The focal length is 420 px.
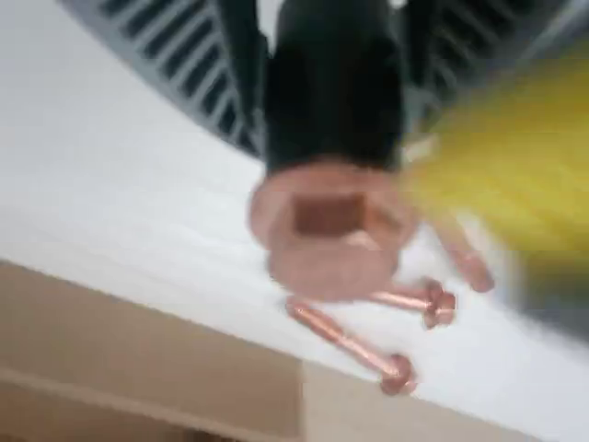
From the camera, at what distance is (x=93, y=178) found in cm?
26.3

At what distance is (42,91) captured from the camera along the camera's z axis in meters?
0.247

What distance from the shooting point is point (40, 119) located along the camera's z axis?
24.9 cm

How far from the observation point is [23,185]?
26.1 cm

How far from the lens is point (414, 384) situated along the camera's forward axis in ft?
0.721

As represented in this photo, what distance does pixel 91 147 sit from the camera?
0.848 ft

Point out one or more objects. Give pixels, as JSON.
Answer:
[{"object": "black sleeve", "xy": [333, 83]}, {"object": "copper bolt", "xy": [327, 230]}]
